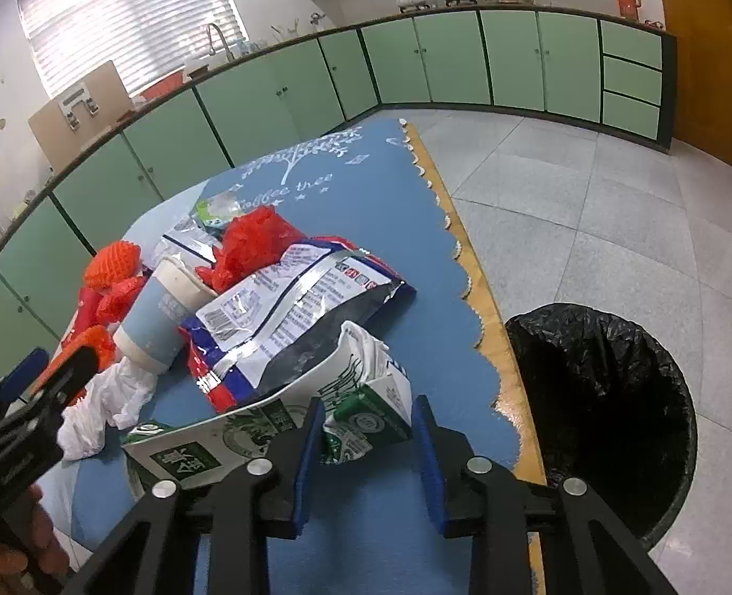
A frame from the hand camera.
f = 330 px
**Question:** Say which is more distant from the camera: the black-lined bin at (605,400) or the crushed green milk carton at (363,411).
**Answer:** I'd go with the black-lined bin.

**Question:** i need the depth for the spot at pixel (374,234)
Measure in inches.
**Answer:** Roughly 10.2 inches.

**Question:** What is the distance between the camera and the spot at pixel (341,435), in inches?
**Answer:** The depth is 4.5 inches.

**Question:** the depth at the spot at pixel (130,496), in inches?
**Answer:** 5.7 inches, roughly.

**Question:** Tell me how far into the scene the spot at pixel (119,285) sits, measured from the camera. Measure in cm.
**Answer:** Somewhere near 24.5 centimeters.

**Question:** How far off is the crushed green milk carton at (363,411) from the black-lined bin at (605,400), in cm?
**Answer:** My estimate is 45.1 centimeters.

